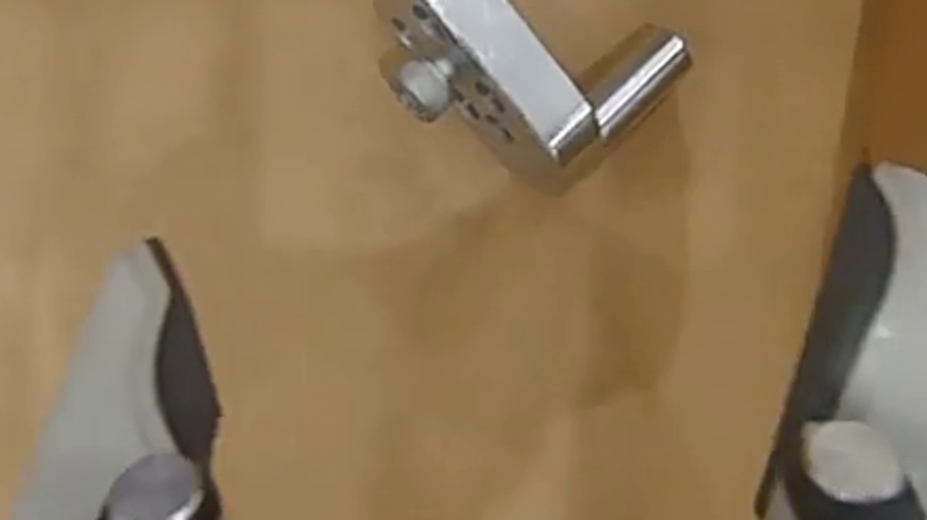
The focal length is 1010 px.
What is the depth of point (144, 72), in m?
0.17
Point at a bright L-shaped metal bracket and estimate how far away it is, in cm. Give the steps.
Location: (531, 76)
Endpoints: (385, 14), (640, 118)
Size in pixels = sqrt((640 - 385)^2 + (118 - 14)^2) = 275 px
Actual size: about 4.5 cm
Depth = focal length * actual size / size in pixels = 1010 * 4.5 / 275 = 16.5 cm
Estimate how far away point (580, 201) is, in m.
0.18
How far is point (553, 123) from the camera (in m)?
0.15
